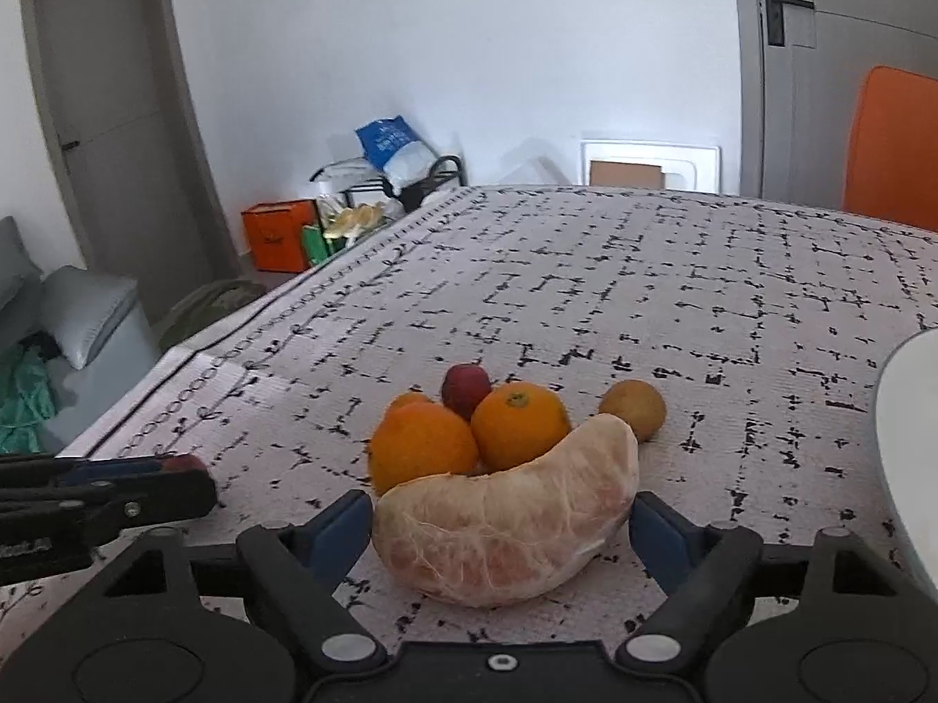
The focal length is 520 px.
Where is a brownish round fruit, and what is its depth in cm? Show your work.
Location: (632, 400)
Endpoints: (611, 388), (661, 426)
Apparent size = √((661 - 611)² + (426 - 388)²) = 63 px
Real size ≈ 2.5 cm
Depth = focal length × real size / apparent size = 520 × 2.5 / 63 = 20.6 cm
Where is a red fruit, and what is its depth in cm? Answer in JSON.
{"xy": [466, 384], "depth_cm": 22.0}
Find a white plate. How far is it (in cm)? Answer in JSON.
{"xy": [937, 503], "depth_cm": 13.6}
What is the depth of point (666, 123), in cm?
145.7
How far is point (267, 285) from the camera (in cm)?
227.4
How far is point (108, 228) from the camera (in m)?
1.816
